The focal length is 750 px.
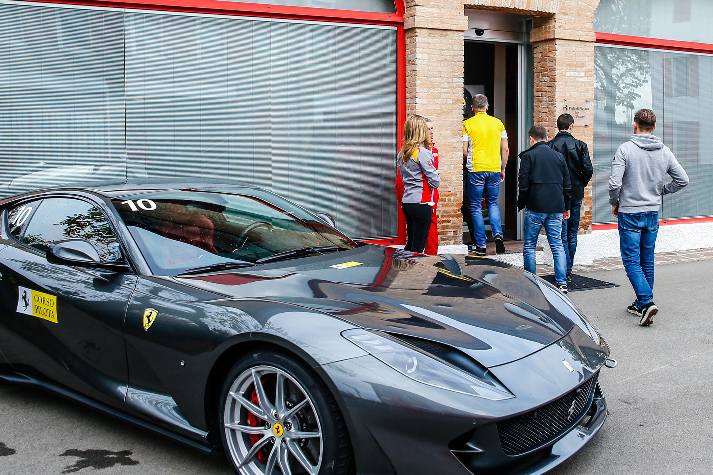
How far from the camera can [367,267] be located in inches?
154

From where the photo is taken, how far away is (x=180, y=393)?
3279 mm

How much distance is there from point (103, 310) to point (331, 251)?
1310 millimetres

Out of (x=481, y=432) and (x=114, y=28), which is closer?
(x=481, y=432)

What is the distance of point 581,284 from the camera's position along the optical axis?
8423 mm

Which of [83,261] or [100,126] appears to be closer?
[83,261]

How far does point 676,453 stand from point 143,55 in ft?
21.3

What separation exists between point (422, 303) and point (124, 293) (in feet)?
4.64

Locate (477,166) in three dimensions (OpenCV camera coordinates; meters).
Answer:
(1.54, -0.90, 9.55)

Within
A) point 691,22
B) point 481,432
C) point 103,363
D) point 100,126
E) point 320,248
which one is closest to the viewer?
point 481,432

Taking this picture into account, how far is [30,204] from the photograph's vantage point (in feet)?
14.7

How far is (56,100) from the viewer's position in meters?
7.60

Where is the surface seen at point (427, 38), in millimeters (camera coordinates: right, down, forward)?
(869, -2430, 9152)

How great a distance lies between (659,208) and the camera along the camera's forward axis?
21.6 ft

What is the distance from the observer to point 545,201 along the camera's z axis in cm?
777

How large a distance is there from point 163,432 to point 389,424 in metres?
1.21

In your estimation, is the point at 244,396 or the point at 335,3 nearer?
the point at 244,396

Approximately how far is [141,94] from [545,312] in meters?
5.71

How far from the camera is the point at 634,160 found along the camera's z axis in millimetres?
6648

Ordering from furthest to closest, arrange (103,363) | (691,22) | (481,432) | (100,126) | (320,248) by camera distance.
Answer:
(691,22) > (100,126) > (320,248) > (103,363) > (481,432)

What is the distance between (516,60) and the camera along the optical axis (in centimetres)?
1073

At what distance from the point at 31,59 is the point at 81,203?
4115 millimetres

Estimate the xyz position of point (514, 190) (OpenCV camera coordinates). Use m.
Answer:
(2.48, -0.74, 11.77)
